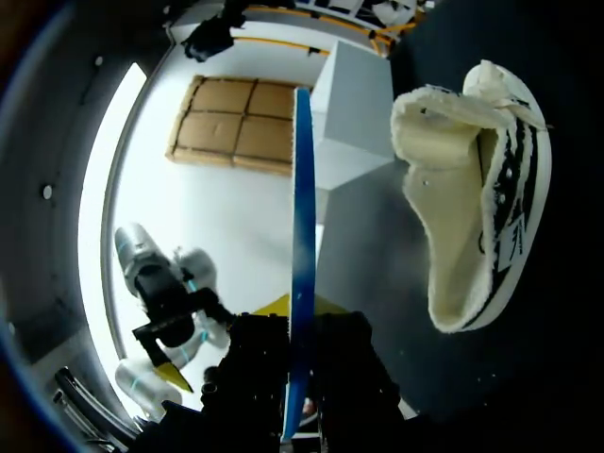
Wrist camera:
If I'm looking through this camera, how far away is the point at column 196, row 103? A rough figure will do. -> Around 1.3 metres.
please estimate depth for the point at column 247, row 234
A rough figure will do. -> Around 1.5 metres.
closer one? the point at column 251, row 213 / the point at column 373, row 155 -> The point at column 373, row 155.
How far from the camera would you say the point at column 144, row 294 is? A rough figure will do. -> Around 0.2 metres.
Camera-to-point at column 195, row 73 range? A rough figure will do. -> Around 1.4 metres.
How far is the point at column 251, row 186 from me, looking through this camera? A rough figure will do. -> Around 1.5 metres.
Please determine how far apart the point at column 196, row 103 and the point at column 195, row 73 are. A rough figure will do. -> Around 0.5 metres.
